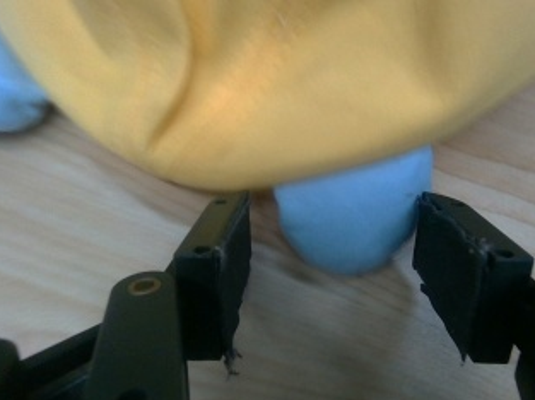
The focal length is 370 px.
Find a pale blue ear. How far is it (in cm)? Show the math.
Position in the image: (349, 209)
Edges: (287, 238), (415, 205)
Size in pixels = √((415 − 287)² + (238 − 205)²) = 132 px
Physical size ≈ 3.6 cm
Distance from the camera = focal length × physical size ÷ size in pixels = 370 × 3.6 ÷ 132 = 10.1 cm
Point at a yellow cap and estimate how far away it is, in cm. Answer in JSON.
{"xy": [248, 93], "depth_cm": 10.1}
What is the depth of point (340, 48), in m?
0.095
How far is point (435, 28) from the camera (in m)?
0.090
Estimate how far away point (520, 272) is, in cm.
6.6
